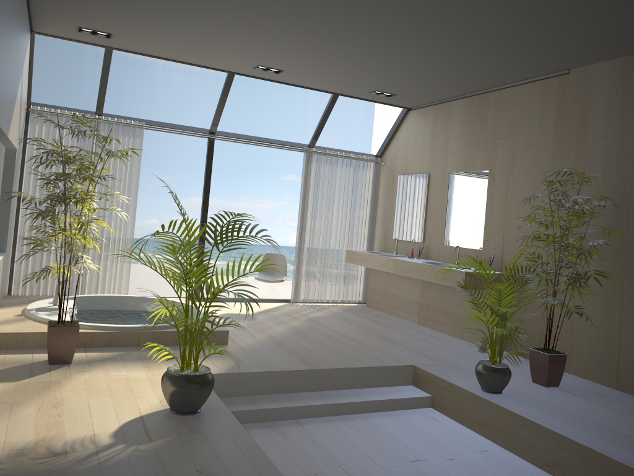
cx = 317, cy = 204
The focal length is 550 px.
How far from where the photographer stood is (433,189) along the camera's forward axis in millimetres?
6786

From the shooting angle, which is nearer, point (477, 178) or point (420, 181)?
point (477, 178)

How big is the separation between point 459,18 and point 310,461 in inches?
128

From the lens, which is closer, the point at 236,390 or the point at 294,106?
the point at 236,390

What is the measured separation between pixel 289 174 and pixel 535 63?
512 inches

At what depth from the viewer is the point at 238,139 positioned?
691cm

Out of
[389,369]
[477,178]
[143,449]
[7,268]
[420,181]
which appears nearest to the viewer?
[143,449]

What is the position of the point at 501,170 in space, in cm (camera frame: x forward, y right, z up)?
(578, 195, 36)

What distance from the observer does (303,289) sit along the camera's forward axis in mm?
7365

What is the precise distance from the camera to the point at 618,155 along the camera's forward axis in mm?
4604

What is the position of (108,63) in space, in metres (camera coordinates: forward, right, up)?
(5.87, -2.24, 1.52)

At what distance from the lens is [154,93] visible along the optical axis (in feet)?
54.3

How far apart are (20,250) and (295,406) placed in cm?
377

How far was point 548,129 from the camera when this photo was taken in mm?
5278

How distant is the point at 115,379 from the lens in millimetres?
3586

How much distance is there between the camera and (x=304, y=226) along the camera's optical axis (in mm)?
7363

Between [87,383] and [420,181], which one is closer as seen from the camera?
[87,383]

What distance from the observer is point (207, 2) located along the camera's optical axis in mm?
4245

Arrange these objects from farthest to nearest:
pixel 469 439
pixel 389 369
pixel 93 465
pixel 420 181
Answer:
pixel 420 181 → pixel 389 369 → pixel 469 439 → pixel 93 465

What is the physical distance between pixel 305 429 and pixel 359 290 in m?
4.08

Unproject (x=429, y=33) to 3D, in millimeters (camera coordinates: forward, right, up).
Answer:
(4488, 925, 1406)

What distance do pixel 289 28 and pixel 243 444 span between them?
3329 mm

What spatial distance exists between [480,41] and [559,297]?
2400 millimetres
